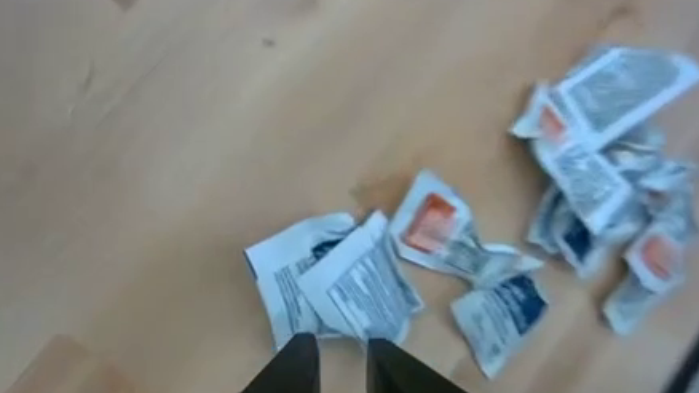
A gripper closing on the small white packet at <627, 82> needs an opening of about 3.4 centimeters.
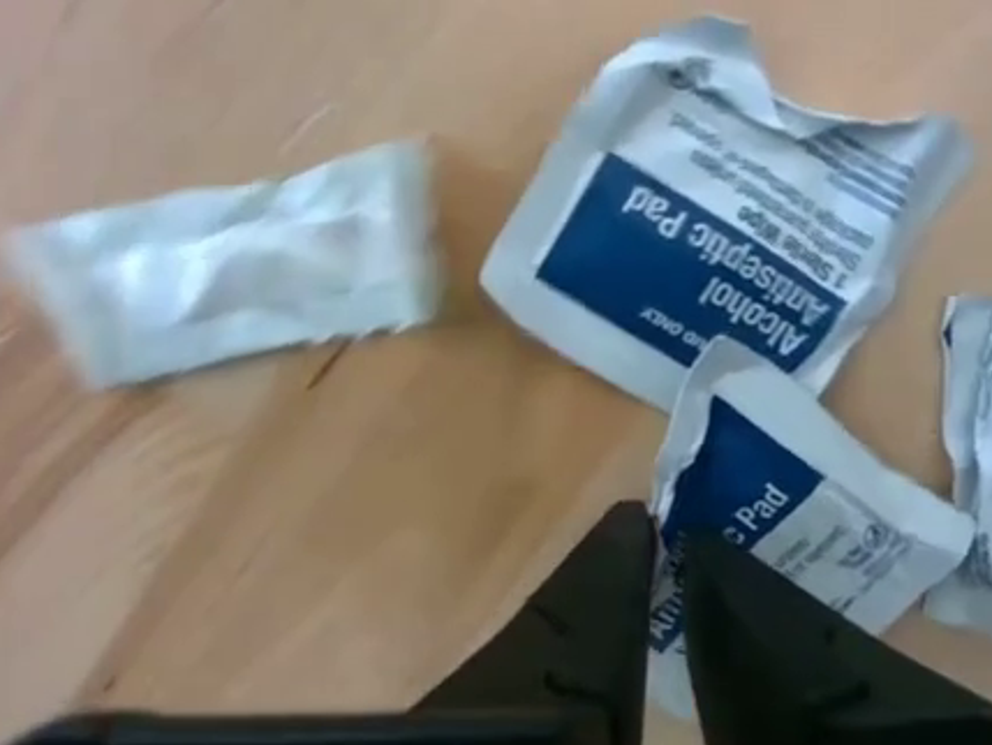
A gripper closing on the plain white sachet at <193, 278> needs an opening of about 1.7 centimeters.
